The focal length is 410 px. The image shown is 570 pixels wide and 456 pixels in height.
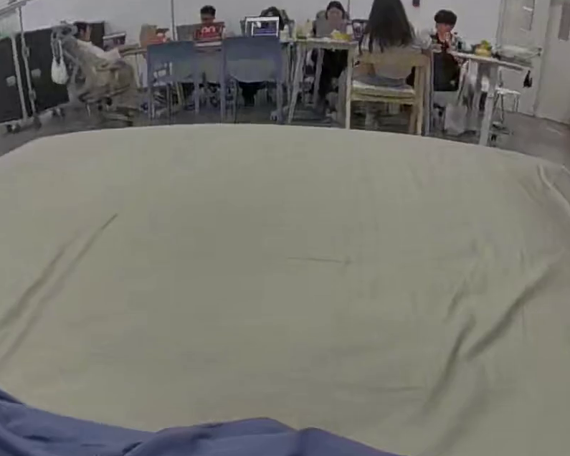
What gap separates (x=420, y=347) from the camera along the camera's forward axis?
412mm

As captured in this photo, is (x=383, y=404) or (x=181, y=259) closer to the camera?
(x=383, y=404)

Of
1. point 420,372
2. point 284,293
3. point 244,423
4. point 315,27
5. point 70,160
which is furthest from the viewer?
point 315,27

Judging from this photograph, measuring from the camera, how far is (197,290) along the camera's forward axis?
51.5cm

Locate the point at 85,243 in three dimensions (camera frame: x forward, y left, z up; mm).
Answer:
(644, 336, -14)

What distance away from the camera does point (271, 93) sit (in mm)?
4849

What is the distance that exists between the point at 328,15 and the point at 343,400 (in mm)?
4706

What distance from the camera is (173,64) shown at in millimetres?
3443

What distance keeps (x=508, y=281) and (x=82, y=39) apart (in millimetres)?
4171

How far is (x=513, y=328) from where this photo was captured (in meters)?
0.433

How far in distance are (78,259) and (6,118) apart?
5.489m

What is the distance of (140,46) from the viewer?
4128 millimetres

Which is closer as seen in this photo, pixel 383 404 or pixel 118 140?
pixel 383 404

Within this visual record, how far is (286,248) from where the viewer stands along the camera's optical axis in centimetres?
60.5

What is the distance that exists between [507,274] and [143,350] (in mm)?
503

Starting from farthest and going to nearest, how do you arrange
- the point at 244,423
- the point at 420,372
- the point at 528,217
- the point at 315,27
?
the point at 315,27 → the point at 528,217 → the point at 420,372 → the point at 244,423

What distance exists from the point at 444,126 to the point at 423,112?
802mm

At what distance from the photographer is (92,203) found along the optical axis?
2.621 ft

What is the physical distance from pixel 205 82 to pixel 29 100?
8.866 feet

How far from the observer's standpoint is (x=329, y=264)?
0.562m

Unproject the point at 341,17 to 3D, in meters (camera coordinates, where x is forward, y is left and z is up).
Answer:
(4.275, -0.594, 2.404)

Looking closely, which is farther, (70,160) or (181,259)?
(70,160)

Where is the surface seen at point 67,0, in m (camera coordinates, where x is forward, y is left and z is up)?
(5.789, 3.643, 4.049)
